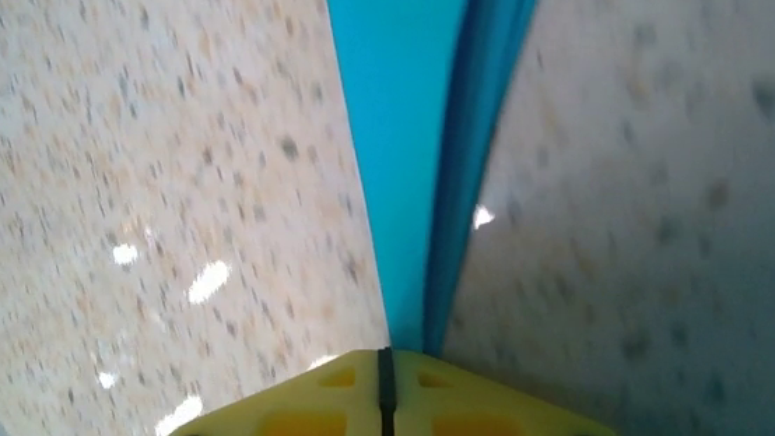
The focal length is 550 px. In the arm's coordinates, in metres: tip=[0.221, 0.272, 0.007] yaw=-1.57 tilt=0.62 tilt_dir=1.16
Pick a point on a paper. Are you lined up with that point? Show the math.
Paper: pixel (399, 87)
Spot straight below the gripper: (396, 371)
Error right in the image ≈ 0.003 m
Error up in the image ≈ 0.049 m
Image right, in the arm's axes = (cos(yaw), sin(yaw)) = (cos(-1.57), sin(-1.57)) = (0.001, -1.000)
Image up, in the arm's axes = (-sin(yaw), cos(yaw)) = (1.000, 0.001)
Move = error right × image right + error up × image up = 0.003 × (0.001, -1.000) + 0.049 × (1.000, 0.001) = (0.049, -0.003) m
Target = tip + move = (0.221, 0.272) + (0.049, -0.003) = (0.270, 0.269) m
Length of the move = √(0.049² + (-0.003)²) = 0.049 m
Lined up (within 0.02 m)? 0.049 ≥ 0.02, so no
